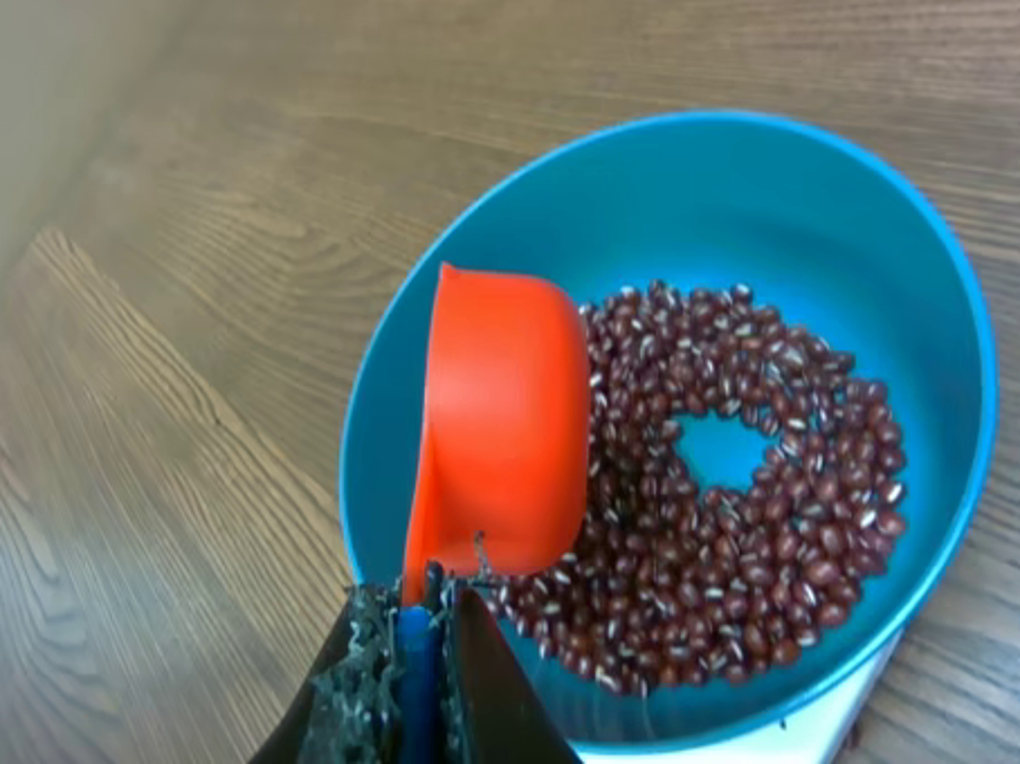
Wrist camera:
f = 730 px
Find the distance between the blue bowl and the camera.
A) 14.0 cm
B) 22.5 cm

B

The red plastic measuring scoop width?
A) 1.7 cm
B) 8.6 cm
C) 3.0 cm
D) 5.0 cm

C

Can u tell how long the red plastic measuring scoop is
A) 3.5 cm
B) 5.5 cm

B

